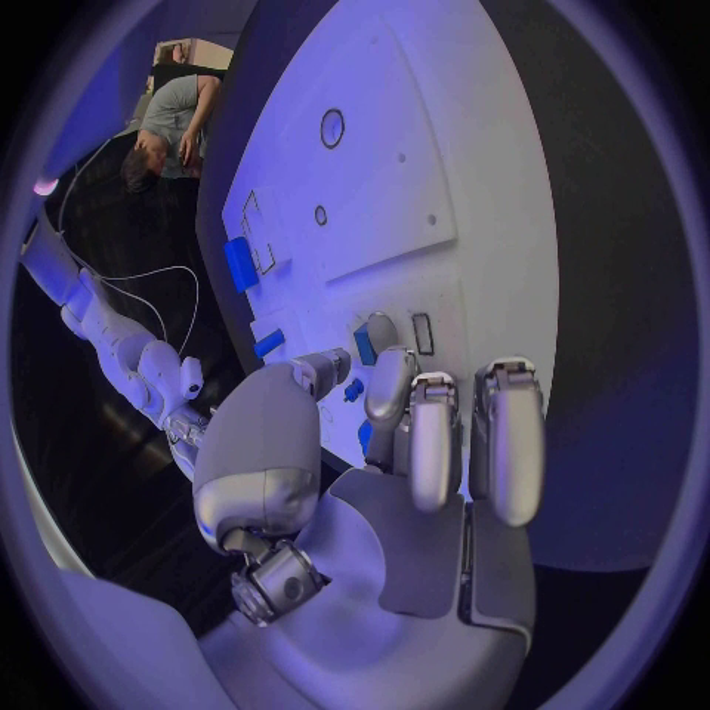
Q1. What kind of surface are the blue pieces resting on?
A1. A white tabletop

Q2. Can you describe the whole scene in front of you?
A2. A grey robotic hand reaches over a white table with several blue pieces and outlined shapes on it. Another robot arm is on the left, and a person is in the background. Bluish-purple light tints the view, and much of the surroundings are dark.

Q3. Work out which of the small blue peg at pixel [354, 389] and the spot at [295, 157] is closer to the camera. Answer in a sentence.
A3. Comparing the small blue peg at pixel [354, 389] and the spot at [295, 157], the smaller distance from the camera belongs to the spot at [295, 157].

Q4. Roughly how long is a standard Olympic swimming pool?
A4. 50 metres

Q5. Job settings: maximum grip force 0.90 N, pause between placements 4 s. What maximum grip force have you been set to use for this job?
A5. The maximum grip force is set to 0.90 N.

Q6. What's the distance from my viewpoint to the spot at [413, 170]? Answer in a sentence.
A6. Measured from the camera, the spot at [413, 170] is 8.6 cm away.

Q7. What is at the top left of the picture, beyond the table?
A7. It is a person with dark hair wearing a grey short-sleeved top.

